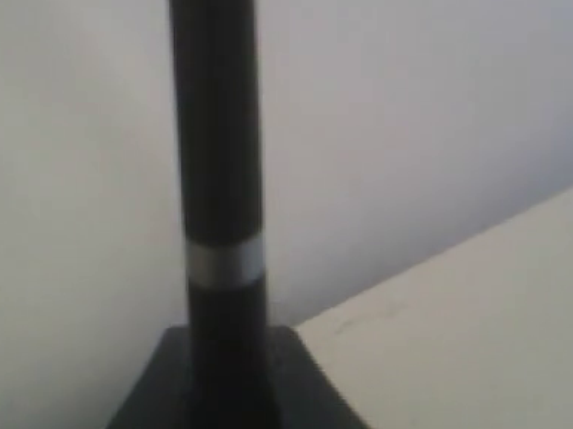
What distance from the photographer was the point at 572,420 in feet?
1.474

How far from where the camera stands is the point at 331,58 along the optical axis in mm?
571

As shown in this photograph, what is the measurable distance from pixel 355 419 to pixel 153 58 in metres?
0.508

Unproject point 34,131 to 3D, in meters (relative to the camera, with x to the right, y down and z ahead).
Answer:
(-0.215, -0.071, 0.608)

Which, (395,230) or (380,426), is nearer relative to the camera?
(380,426)

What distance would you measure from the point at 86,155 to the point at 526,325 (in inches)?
14.75

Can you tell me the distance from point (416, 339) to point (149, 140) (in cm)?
27.1

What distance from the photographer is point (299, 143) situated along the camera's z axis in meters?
0.622

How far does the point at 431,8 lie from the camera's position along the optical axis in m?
0.546

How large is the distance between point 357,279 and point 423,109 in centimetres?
20.0

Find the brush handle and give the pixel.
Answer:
(210, 88)

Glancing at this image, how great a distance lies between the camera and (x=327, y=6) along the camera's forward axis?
0.543 m

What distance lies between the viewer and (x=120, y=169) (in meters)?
0.637

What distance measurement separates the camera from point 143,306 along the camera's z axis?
2.479 feet

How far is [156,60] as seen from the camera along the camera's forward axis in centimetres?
56.8

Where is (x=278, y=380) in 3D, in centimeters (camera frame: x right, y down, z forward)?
(-0.1, 2.3, 10.4)

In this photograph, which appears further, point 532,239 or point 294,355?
point 532,239
